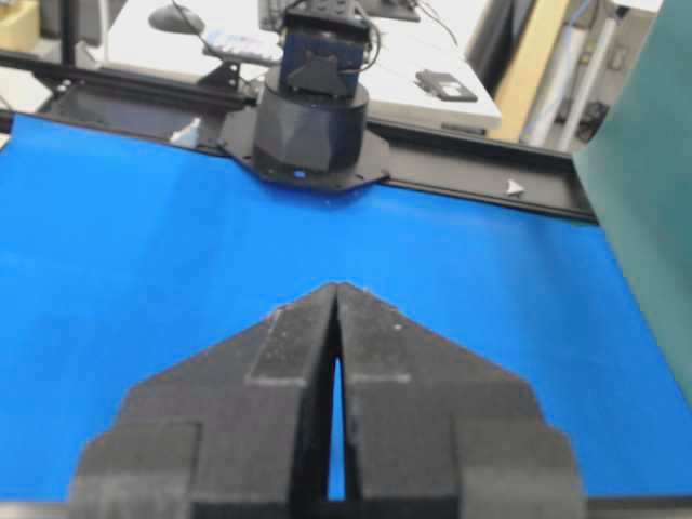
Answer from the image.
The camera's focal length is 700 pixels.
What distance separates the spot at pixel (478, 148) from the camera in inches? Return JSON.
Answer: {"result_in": 36.0}
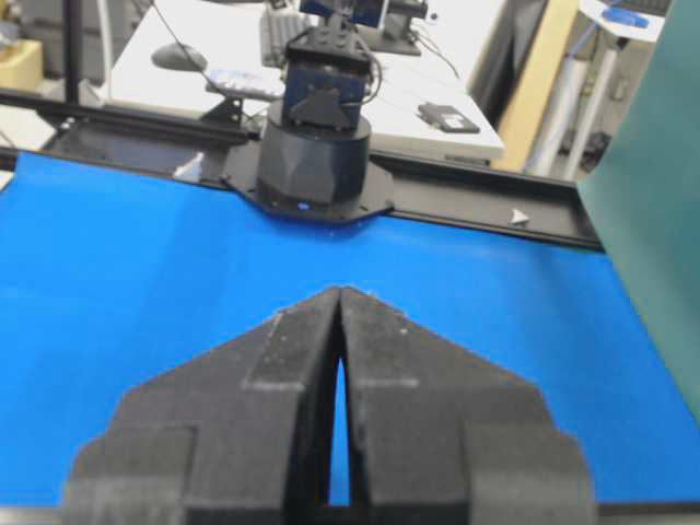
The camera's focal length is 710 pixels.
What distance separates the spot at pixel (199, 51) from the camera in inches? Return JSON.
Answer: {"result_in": 47.8}
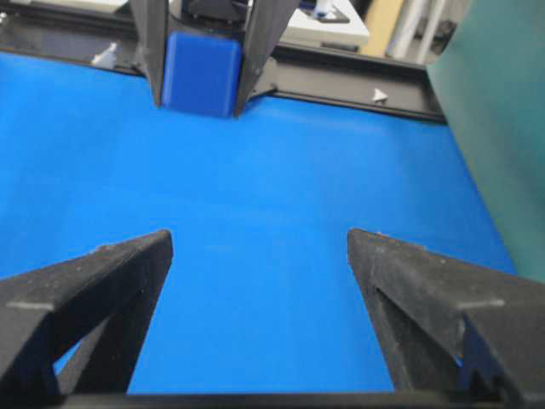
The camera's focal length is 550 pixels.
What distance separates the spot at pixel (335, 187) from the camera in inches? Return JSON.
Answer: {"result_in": 25.4}
